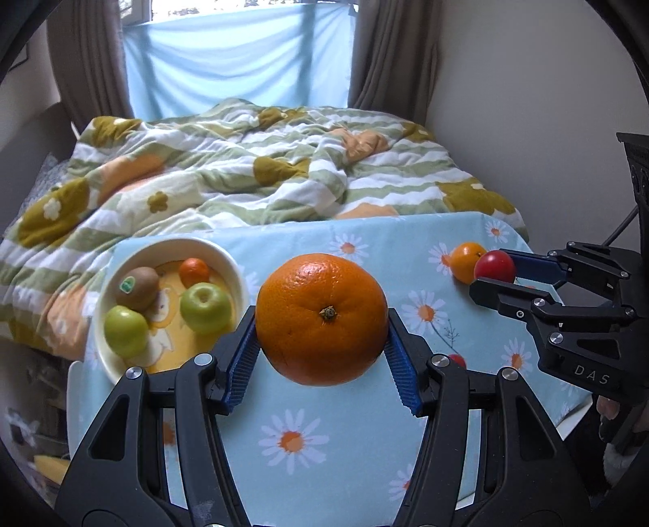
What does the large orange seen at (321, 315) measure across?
About 5.2 centimetres
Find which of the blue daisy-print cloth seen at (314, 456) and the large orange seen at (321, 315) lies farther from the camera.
The blue daisy-print cloth
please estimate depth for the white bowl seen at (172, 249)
About 27.3 centimetres
